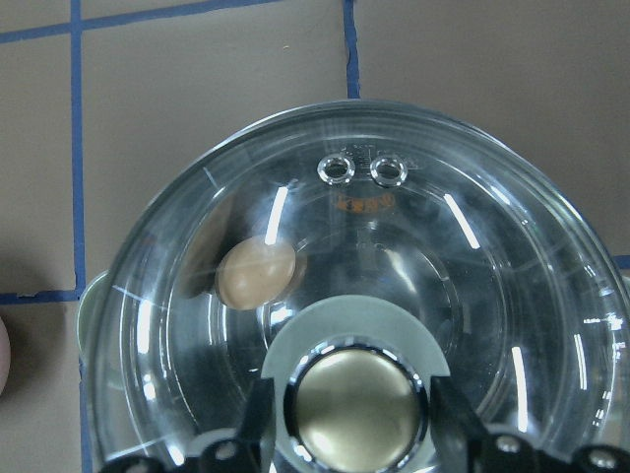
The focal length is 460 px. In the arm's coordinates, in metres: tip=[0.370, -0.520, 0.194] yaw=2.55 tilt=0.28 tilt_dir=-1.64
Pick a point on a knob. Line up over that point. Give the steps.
Knob: pixel (354, 412)
Spot straight below the gripper: (350, 401)
Error right in the picture ≈ 0.003 m
Error up in the picture ≈ 0.001 m
Picture right, in the arm's axes = (cos(yaw), sin(yaw)) = (cos(2.55), sin(2.55)) = (-0.830, 0.558)
Picture up, in the arm's axes = (-sin(yaw), cos(yaw)) = (-0.558, -0.830)
Move = error right * picture right + error up * picture up = 0.003 * (-0.830, 0.558) + 0.001 * (-0.558, -0.830) = (-0.003, 0.001) m
Target = tip + move = (0.370, -0.520) + (-0.003, 0.001) = (0.367, -0.519) m
Length of the move = sqrt((-0.003)^2 + 0.001^2) = 0.003 m
Lined up to begin with (within 0.02 m)? 0.003 < 0.02, so yes
